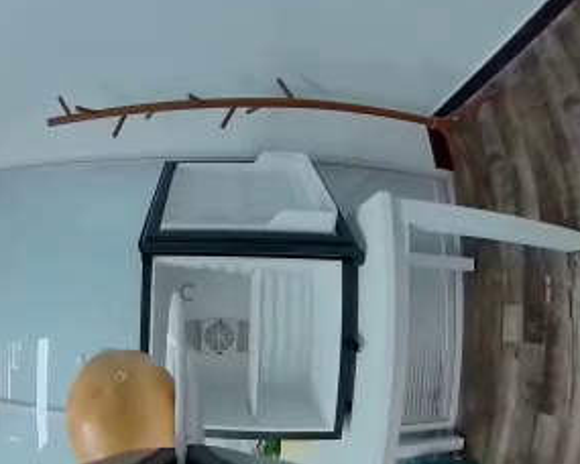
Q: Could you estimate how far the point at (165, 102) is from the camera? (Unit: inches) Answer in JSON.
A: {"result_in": 38.9}
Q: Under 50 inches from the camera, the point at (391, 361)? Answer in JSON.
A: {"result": true}
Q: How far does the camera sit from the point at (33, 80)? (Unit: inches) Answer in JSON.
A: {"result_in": 35.9}
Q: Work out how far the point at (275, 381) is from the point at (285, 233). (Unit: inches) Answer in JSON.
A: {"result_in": 16.4}
